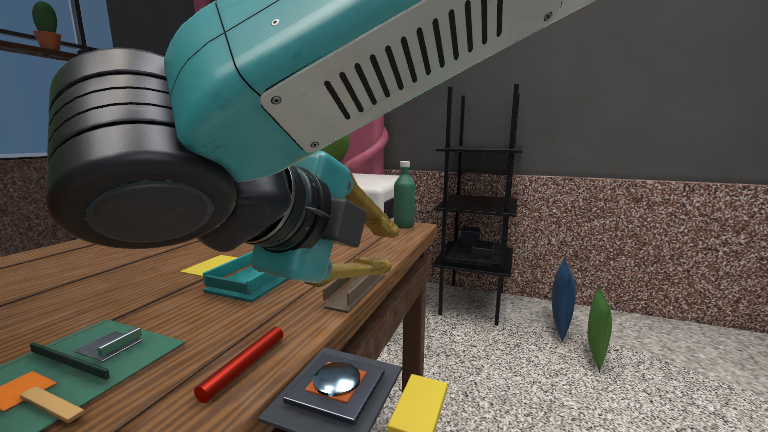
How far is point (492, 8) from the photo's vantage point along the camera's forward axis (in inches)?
5.65

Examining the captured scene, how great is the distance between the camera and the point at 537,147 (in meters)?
2.439

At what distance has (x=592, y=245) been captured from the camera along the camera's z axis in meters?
2.390

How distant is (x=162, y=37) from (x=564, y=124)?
370.5cm

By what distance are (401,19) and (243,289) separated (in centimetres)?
62.3

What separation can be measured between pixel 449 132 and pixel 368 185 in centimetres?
58.6

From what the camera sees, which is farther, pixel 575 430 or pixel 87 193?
pixel 575 430

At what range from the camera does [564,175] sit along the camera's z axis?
7.925 feet

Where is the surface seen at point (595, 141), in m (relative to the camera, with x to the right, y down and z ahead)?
(1.390, -0.490, 2.309)

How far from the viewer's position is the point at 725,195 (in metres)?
2.079

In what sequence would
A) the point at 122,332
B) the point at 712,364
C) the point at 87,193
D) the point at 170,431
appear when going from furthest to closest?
the point at 712,364 > the point at 122,332 > the point at 170,431 > the point at 87,193

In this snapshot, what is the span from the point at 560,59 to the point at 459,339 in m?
1.893

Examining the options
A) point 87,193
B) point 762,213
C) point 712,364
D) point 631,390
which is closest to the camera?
point 87,193

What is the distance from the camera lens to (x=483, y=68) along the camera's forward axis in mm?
2457

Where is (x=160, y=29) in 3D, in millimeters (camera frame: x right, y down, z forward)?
(-2168, -1809, 3407)

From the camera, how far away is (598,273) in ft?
7.917

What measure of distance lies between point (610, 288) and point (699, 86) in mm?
1338

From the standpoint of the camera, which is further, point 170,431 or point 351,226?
point 170,431

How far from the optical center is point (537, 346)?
2007 mm

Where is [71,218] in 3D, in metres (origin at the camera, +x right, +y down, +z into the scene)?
(-0.128, 0.001, 0.144)

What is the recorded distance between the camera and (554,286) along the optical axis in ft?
7.032

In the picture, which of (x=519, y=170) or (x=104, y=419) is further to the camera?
(x=519, y=170)

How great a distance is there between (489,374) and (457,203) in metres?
1.031
